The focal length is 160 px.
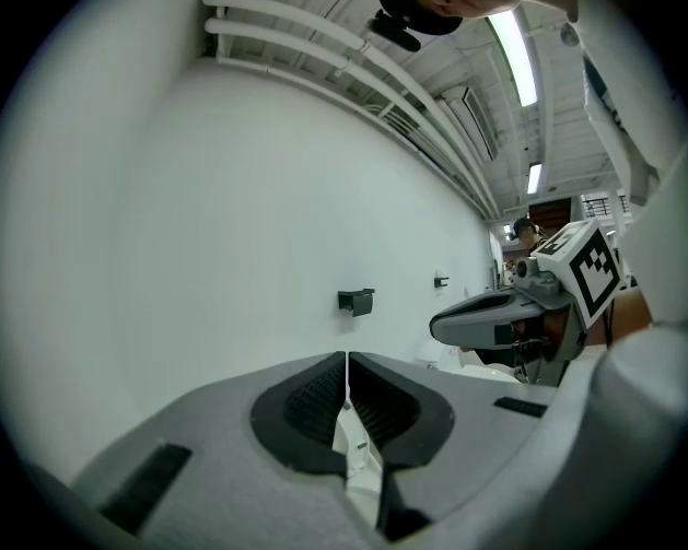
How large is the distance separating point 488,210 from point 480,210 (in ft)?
1.017

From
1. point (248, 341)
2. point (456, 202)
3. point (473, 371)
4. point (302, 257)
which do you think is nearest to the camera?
point (248, 341)

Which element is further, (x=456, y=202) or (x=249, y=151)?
(x=456, y=202)

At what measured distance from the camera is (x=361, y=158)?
1057 millimetres

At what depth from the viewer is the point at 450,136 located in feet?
4.026

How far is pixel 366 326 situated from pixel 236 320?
2.329 ft

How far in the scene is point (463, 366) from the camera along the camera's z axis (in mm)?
1058

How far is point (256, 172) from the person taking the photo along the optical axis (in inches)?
25.75

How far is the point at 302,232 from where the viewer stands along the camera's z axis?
2.568 feet

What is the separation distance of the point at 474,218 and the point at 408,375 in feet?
14.051

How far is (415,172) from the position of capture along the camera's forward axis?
150.9cm

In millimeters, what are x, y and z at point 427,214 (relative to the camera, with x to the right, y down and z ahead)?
(865, -625, 1557)

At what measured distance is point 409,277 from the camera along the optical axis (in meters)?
1.279

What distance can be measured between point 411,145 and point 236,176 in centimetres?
167.6

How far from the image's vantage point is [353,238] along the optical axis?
96.6 cm

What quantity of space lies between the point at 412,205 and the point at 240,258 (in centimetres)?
144.5

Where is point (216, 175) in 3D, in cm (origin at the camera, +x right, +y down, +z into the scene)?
(-55.9, -43.5, 54.7)

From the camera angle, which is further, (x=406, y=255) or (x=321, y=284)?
(x=406, y=255)

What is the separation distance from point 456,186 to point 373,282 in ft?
7.963

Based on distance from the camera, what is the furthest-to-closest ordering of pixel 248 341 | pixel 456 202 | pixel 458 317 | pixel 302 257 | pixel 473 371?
pixel 456 202
pixel 473 371
pixel 302 257
pixel 248 341
pixel 458 317

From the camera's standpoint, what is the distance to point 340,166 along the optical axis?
94.3 centimetres

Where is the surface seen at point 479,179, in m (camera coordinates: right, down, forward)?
(2.122, -1.482, 1.936)
